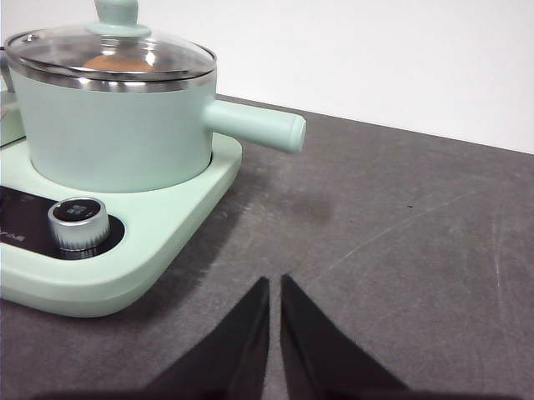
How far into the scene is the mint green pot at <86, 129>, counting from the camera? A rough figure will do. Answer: Around 0.26 m.
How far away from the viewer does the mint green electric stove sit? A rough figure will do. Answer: Around 0.23 m.
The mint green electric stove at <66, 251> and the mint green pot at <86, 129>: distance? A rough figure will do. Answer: Around 0.09 m.
